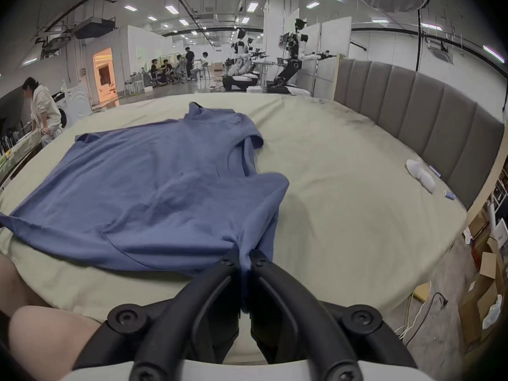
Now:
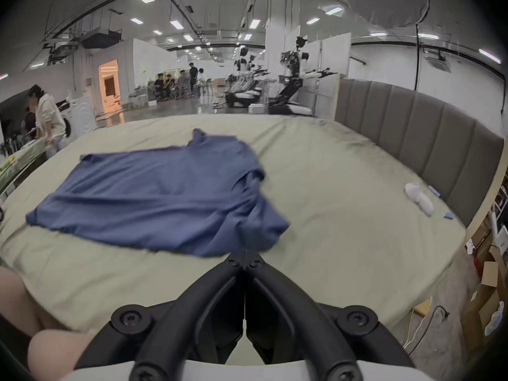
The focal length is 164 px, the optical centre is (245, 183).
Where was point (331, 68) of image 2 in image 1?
[331, 51]
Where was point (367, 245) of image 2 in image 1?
[372, 212]
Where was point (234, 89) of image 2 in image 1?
[231, 73]
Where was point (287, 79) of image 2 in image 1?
[285, 61]
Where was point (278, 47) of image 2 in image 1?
[277, 30]
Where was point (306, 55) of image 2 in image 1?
[305, 37]
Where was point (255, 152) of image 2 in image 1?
[253, 122]
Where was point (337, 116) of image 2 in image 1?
[337, 96]
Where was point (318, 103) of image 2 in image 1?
[317, 86]
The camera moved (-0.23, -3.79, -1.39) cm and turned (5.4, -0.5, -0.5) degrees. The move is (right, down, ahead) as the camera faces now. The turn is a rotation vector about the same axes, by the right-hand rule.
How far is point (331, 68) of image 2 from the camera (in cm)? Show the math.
Same point in image 1: (331, 51)
Lens distortion: too large to triangulate
Estimated depth ~ 221.7 cm
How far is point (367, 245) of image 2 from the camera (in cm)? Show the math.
Same point in image 1: (372, 212)
Lens distortion: too large to triangulate
Estimated depth ~ 22.1 cm
